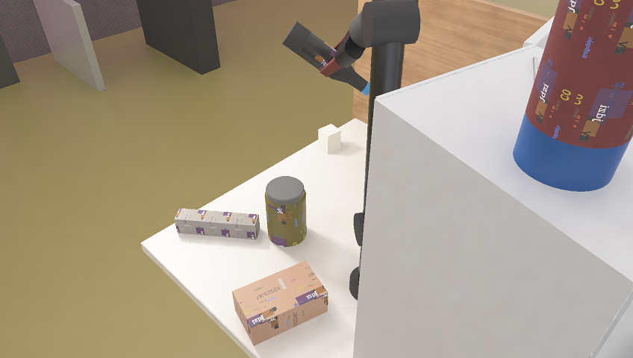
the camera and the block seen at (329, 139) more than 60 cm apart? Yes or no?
yes

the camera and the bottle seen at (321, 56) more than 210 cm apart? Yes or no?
no

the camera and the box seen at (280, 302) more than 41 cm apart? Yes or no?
yes

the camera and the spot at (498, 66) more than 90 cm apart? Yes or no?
no

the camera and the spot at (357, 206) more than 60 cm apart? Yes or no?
yes

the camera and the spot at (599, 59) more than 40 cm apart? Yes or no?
no

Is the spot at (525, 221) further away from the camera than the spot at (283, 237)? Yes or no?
no

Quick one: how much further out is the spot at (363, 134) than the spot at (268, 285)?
roughly 51.1 cm

